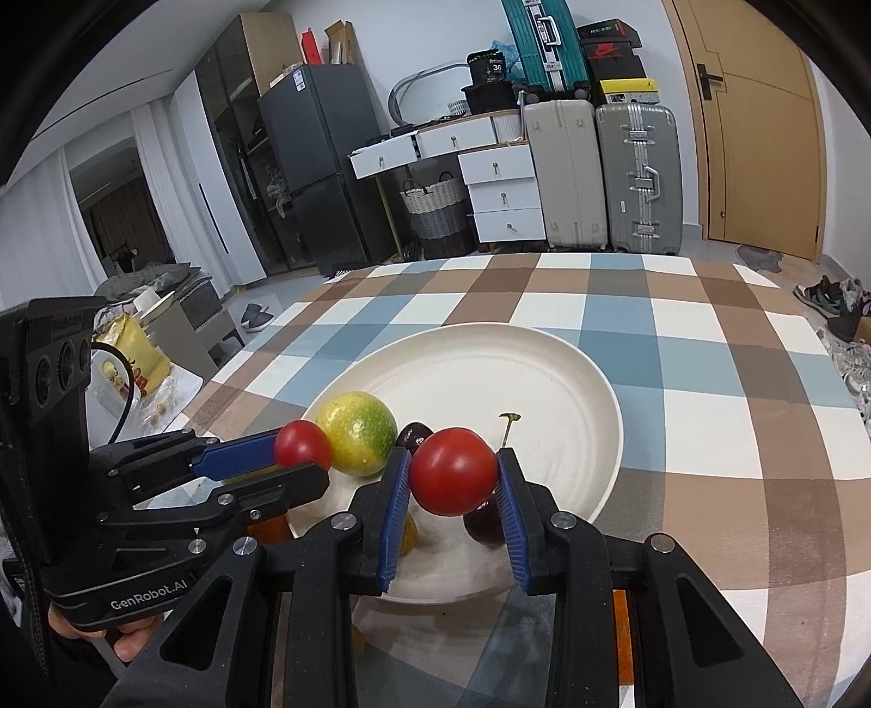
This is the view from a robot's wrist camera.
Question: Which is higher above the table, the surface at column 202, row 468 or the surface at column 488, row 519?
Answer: The surface at column 202, row 468.

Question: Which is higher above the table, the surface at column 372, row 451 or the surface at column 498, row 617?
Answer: The surface at column 372, row 451.

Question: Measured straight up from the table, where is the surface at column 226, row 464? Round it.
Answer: 0.06 m.

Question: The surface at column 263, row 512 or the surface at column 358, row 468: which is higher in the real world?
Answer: The surface at column 263, row 512.

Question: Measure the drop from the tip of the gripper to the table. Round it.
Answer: 0.05 m.

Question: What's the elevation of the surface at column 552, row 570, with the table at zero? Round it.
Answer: 0.07 m.

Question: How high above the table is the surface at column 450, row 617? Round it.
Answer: 0.00 m.

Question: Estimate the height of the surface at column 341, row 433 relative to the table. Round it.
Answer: 0.04 m.

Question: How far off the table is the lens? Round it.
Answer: 0.15 m.

